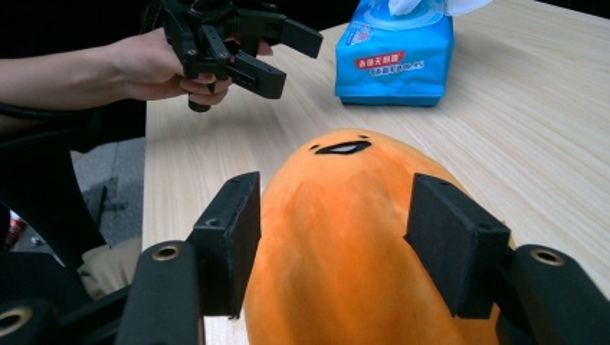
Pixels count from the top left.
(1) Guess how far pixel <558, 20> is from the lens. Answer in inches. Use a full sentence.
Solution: From the viewpoint of this photo, pixel <558, 20> is 16.5in away.
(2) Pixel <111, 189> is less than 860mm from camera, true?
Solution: no
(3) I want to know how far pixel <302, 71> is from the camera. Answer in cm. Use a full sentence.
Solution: The depth of pixel <302, 71> is 43.4cm.
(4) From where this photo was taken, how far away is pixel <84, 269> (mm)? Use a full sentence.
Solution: The range from the camera to pixel <84, 269> is 368mm.
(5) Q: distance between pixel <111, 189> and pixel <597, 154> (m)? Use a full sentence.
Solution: Taking depth into account, pixel <111, 189> and pixel <597, 154> are 1.565m apart.
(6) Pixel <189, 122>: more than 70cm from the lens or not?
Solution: no
